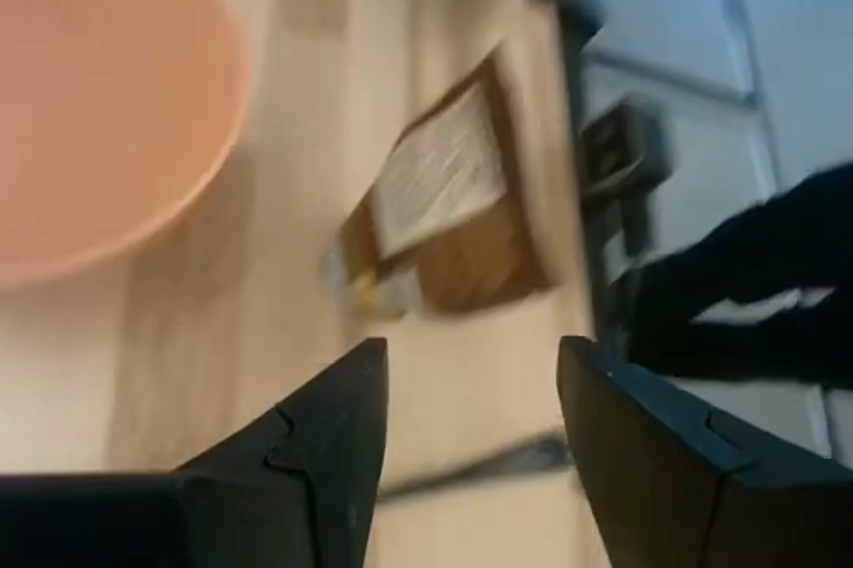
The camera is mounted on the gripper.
Prompt: Would the gripper have to move left or right to meet the bowl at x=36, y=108?
Response: Left.

Prompt: 5 inches forward along the gripper axis — would that still leave it short of the packet?
Response: No.

Prompt: how far away is the bowl from the camera in this shot
(Unit: inches)
Response: 8.6 inches.

